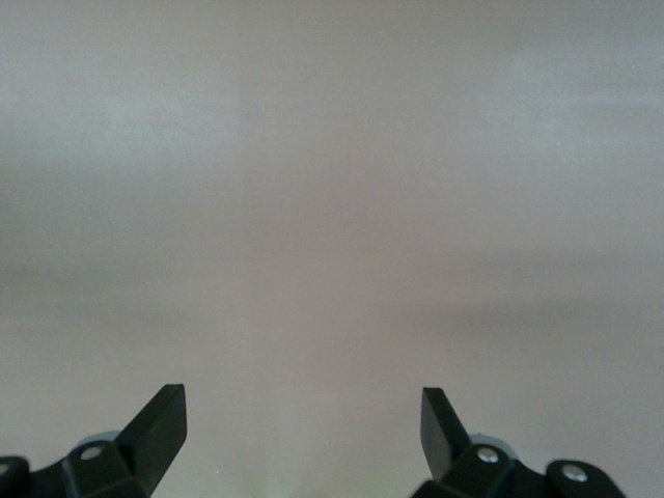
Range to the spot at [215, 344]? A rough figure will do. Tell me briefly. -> The z-distance from the camera to the spot at [215, 344] is 0.60 metres.
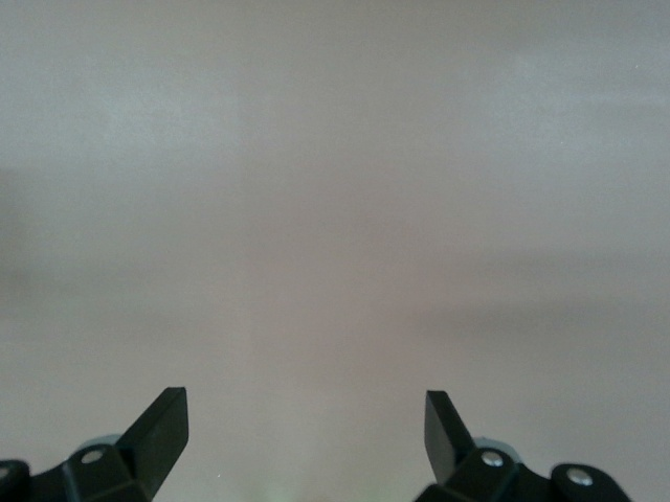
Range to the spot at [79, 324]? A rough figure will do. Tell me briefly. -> The z-distance from the camera to the spot at [79, 324] is 0.59 metres.
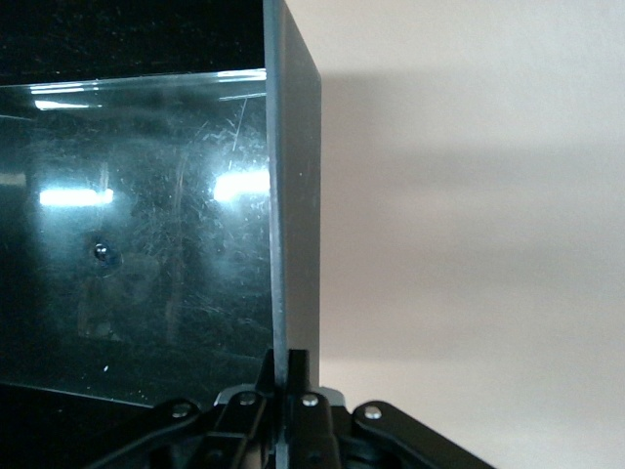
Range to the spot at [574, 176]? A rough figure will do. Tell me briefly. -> The z-distance from the camera to the spot at [574, 176] is 0.32 metres.
